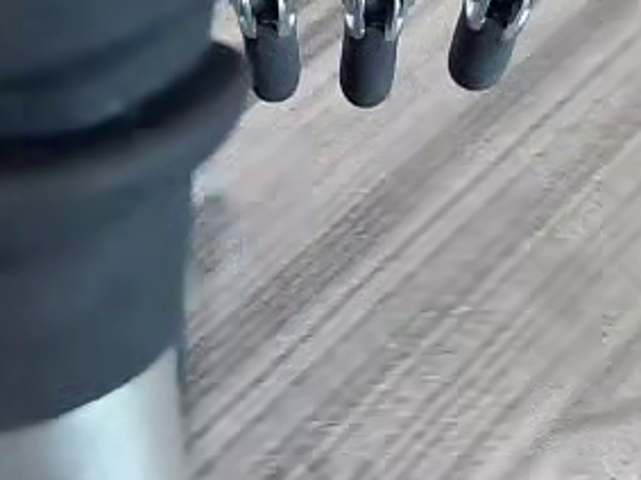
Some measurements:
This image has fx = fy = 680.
Operator: Which one is deeper in the image, point (354, 62) or point (377, 340)?
Robot: point (377, 340)
Operator: Which one is deeper in the image, point (463, 349) or point (152, 442)?
Robot: point (463, 349)
Operator: Which one is deeper in the image, point (189, 345) or point (116, 349)?
Robot: point (189, 345)
Operator: Need depth of point (605, 435) from the camera. In centimetres, please. Digits only.
Robot: 35.4
Operator: Between point (605, 435) and point (189, 345), what's the distance (centimetres)? Digits only.
Robot: 21.9
Operator: If you measured straight from point (152, 442) to point (377, 340) with a ruler, what would you get (centimetres)? Digits only.
Robot: 29.6
